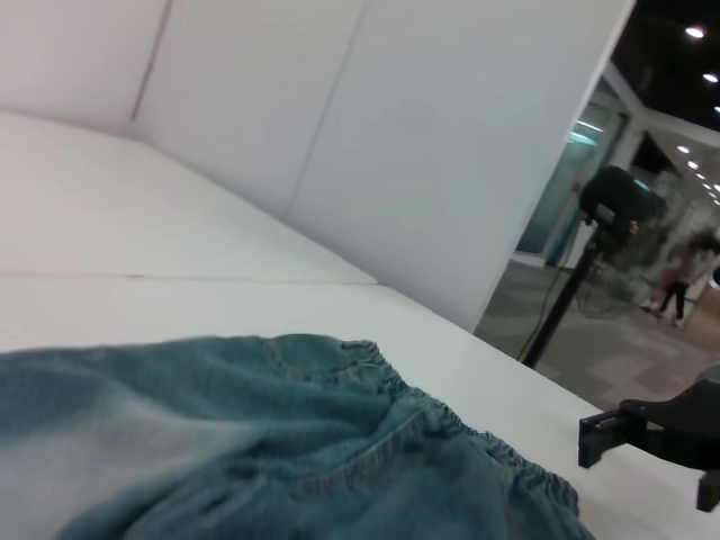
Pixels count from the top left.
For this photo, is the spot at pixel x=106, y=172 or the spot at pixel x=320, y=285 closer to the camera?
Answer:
the spot at pixel x=320, y=285
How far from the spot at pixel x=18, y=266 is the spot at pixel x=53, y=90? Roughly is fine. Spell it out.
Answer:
sixty-nine centimetres
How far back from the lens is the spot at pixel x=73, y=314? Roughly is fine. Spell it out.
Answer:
fifty-one centimetres
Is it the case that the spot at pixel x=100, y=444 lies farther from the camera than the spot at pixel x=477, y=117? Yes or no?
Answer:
no
